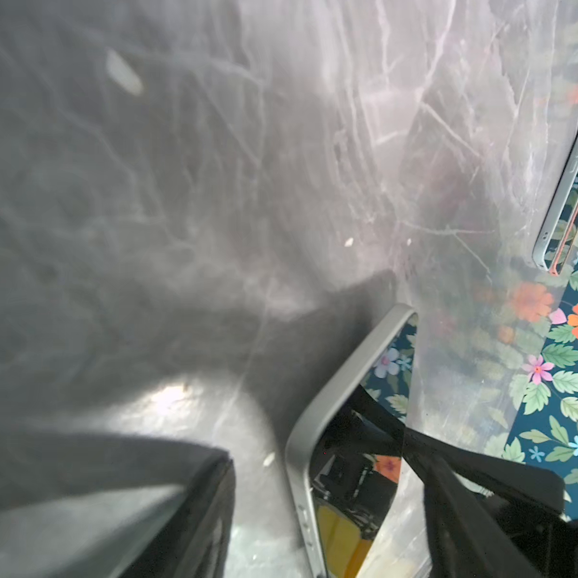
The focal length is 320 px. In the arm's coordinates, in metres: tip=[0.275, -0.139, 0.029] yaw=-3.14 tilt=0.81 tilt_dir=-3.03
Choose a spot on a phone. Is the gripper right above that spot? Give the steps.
Phone: pixel (338, 381)
Where the gripper would land: (281, 435)
Offset right in the picture ≈ 0.011 m
Offset up in the picture ≈ 0.023 m
Picture right, in the arm's axes = (cos(yaw), sin(yaw)) = (cos(-3.14), sin(-3.14)) = (-1.000, -0.002)
Picture up, in the arm's axes = (-sin(yaw), cos(yaw)) = (0.002, -1.000)
Move = offset right * picture right + offset up * picture up = 0.011 * (-1.000, -0.002) + 0.023 * (0.002, -1.000) = (-0.011, -0.023) m
Target = tip + move = (0.275, -0.139) + (-0.011, -0.023) = (0.264, -0.162) m
Distance to move = sqrt((-0.011)^2 + (-0.023)^2) = 0.025 m
Lined up (within 0.02 m)? 0.025 >= 0.02, so no
